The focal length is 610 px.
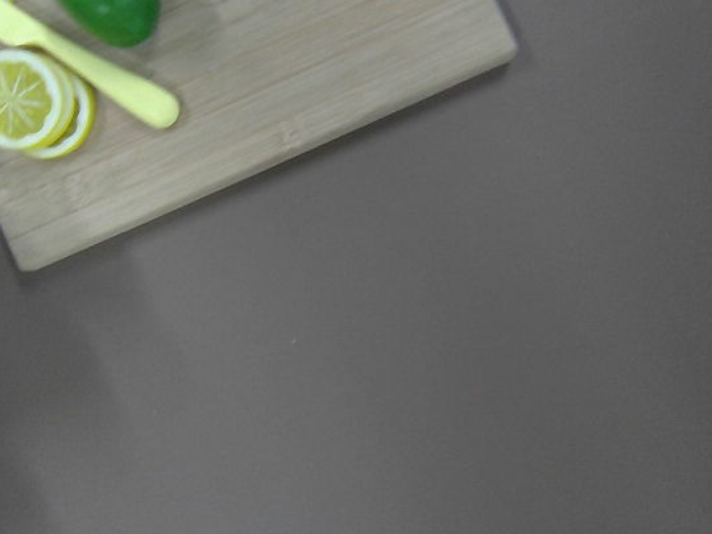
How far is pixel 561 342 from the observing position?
37.4 centimetres

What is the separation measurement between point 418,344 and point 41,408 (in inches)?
9.45

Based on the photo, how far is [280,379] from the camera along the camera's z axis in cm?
37.6

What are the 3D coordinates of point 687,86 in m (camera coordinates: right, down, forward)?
(0.197, -0.108, 0.372)

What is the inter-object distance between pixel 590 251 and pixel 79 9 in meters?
0.319

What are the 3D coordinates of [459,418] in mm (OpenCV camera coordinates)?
(63, 92, 375)

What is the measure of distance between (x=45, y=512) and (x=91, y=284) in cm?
14.8

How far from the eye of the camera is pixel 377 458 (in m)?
0.375

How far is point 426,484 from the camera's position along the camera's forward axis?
1.230 feet

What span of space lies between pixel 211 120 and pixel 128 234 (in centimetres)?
8.9

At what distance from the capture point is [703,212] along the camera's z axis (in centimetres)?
37.2

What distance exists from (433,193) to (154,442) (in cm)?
23.1

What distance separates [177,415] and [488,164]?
0.246m

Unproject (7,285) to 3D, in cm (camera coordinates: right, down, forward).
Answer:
(-22.0, 1.2, 37.9)

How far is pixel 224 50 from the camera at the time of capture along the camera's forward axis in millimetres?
360

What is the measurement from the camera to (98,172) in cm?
36.1

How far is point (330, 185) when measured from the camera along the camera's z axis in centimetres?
37.6

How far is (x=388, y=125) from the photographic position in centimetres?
37.5
